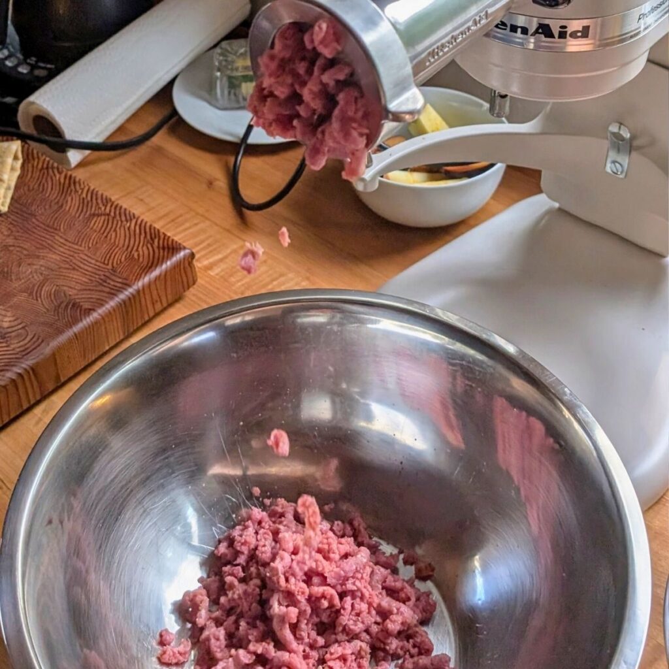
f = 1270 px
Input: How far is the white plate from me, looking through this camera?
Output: 1.211 meters
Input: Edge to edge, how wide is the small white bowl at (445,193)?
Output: 0.122 meters
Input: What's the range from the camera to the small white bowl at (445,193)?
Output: 1.055 meters
